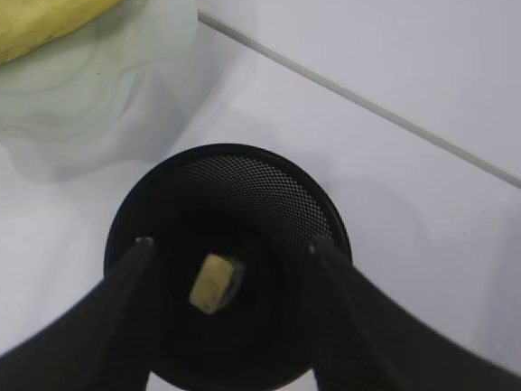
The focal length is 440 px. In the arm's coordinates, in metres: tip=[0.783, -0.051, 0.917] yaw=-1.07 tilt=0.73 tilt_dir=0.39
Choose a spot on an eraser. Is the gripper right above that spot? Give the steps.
Eraser: at (212, 283)
Going straight down, the gripper lands at: (207, 268)
Offset right in the image ≈ 0.003 m
Offset up in the image ≈ -0.007 m
Image right, in the arm's axes = (cos(yaw), sin(yaw)) = (cos(-1.07), sin(-1.07)) = (0.480, -0.877)
Image up, in the arm's axes = (-sin(yaw), cos(yaw)) = (0.877, 0.480)
Move = offset right · image right + offset up · image up = 0.003 · (0.480, -0.877) + (-0.007) · (0.877, 0.480) = (-0.005, -0.006) m
Target = tip + move = (0.783, -0.051) + (-0.005, -0.006) = (0.778, -0.057) m
Length of the move = √((-0.005)² + (-0.006)²) = 0.008 m
Lined up (within 0.02 m)? 0.008 < 0.02, so yes
